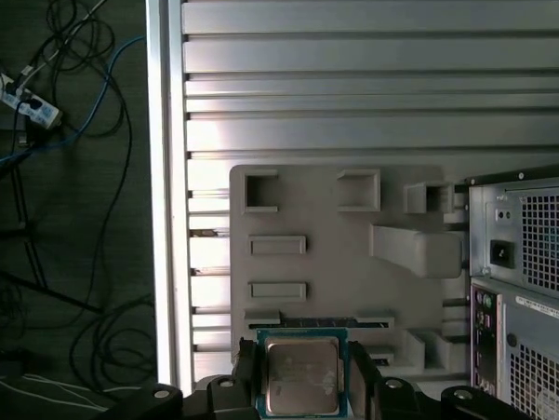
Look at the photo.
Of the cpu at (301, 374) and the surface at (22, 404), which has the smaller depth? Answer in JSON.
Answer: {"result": "cpu at (301, 374)"}
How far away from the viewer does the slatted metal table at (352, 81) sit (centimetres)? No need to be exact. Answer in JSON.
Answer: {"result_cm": 38}
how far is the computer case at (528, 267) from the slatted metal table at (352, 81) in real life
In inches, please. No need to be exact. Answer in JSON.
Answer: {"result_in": 9}
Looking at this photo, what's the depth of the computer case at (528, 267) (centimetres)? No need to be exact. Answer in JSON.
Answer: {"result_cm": 31}
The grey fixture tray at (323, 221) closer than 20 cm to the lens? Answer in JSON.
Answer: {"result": false}
